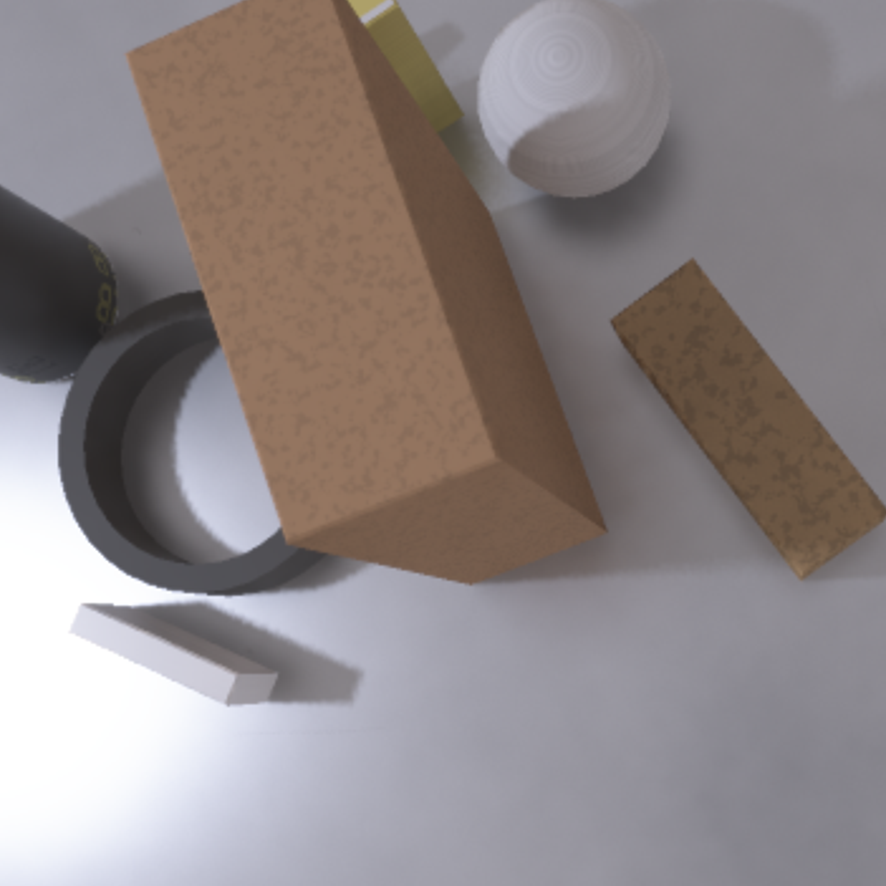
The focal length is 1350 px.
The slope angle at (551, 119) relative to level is 35°.
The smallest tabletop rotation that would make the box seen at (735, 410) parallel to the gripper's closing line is 54°.
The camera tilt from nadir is 17°.
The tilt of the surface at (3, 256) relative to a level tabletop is 90°.
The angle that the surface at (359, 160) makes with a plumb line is 90°.
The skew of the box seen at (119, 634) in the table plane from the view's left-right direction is 24°.
